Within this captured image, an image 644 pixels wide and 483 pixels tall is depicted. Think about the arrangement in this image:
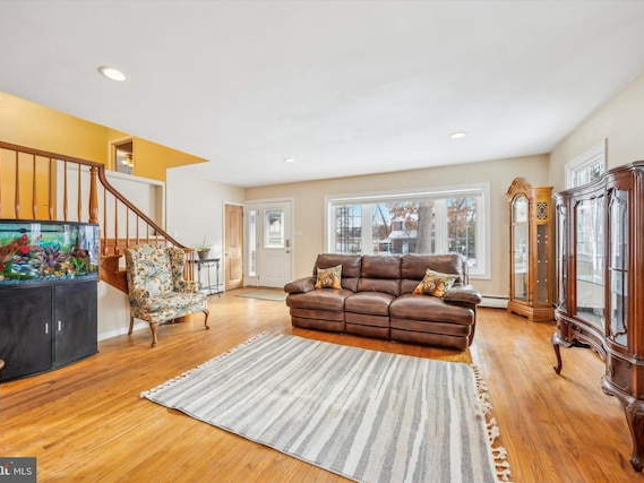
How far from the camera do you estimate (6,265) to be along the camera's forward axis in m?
2.24

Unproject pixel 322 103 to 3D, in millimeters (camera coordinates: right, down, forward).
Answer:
(-2, -1238, 2543)

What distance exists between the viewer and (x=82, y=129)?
5.28 meters

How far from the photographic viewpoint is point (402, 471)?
1389 millimetres

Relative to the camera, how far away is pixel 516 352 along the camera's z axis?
2.81m

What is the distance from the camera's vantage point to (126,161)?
5871mm

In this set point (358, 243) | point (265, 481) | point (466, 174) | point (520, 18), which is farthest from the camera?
point (358, 243)

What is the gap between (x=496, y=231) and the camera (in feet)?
14.8

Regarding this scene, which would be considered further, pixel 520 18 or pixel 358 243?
pixel 358 243

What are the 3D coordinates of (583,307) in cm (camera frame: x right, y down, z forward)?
(187, 47, 204)

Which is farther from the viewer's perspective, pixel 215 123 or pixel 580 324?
pixel 215 123

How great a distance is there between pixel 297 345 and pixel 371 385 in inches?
40.3

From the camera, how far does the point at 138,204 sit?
182 inches

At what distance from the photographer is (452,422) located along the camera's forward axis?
1754 millimetres

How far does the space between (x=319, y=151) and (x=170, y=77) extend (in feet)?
6.83

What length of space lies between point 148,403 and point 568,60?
3741mm

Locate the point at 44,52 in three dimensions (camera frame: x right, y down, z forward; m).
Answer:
(-1.80, -1.23, 1.83)

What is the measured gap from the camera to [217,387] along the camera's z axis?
2.14 metres

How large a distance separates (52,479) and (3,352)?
1536mm

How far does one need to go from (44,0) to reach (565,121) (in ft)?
14.0

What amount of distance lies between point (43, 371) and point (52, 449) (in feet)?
4.08

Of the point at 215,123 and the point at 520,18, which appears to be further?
the point at 215,123

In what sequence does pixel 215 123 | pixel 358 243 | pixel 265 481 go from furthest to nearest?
pixel 358 243 → pixel 215 123 → pixel 265 481
